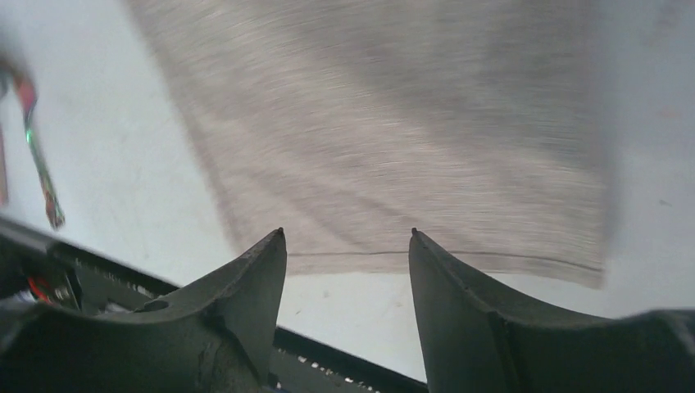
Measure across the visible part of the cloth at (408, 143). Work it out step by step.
Actual size ≈ 25.5 cm
Endpoints: (192, 143), (601, 143)
Size in the image = 601 − 192 = 409 px
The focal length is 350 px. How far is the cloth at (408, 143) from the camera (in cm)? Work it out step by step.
Distance = focal length × actual size / size in the image = 350 × 25.5 / 409 = 21.8 cm
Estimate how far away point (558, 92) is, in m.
0.164
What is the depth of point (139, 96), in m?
0.262
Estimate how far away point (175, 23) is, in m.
0.224
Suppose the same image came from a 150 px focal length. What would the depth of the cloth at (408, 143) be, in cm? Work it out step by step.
Distance = focal length × actual size / size in the image = 150 × 25.5 / 409 = 9.4 cm
